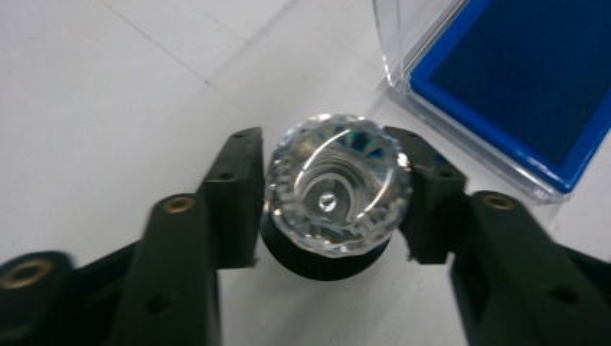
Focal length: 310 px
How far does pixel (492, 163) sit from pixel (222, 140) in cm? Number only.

12.7

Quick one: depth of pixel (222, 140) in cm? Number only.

15.0

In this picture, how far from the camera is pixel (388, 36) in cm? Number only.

12.3

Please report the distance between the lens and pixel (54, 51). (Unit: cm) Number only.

16.3

